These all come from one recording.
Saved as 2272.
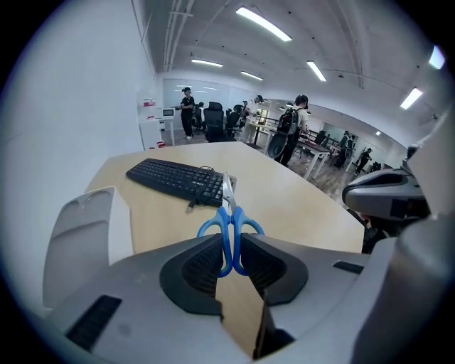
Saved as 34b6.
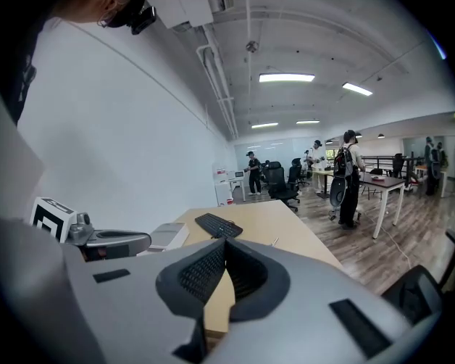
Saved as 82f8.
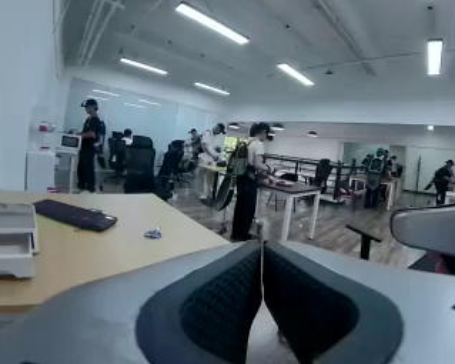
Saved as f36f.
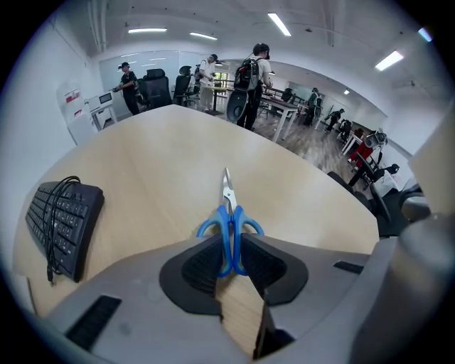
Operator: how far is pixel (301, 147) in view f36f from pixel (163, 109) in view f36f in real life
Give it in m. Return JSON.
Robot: {"value_m": 2.54}
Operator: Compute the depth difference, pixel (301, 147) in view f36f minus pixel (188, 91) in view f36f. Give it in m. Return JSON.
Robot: {"value_m": -0.85}
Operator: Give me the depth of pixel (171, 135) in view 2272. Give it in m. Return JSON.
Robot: {"value_m": 2.56}
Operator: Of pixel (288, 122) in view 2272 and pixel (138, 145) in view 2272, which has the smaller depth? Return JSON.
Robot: {"value": "pixel (138, 145) in view 2272"}
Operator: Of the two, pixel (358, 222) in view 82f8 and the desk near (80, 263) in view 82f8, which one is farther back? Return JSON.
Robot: {"value": "pixel (358, 222) in view 82f8"}
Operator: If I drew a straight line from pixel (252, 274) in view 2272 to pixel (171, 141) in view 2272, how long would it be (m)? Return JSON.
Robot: {"value_m": 3.67}
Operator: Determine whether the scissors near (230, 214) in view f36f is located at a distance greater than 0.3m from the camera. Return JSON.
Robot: {"value": false}
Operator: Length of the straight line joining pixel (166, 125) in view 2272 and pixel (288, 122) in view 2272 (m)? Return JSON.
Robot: {"value_m": 4.75}
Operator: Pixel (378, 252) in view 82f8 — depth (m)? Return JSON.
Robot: {"value_m": 2.50}
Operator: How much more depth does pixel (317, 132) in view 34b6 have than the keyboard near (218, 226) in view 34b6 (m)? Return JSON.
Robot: {"value_m": 3.64}
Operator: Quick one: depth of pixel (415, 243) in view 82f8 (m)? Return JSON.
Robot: {"value_m": 0.12}
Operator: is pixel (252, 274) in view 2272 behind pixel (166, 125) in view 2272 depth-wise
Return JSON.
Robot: {"value": false}
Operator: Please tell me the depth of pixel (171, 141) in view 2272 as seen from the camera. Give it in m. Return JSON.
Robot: {"value_m": 2.97}
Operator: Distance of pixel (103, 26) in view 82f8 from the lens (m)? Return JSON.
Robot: {"value_m": 2.58}
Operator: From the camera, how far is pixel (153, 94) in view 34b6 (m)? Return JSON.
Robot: {"value_m": 0.75}
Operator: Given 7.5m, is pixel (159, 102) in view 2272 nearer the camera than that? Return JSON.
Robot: {"value": true}
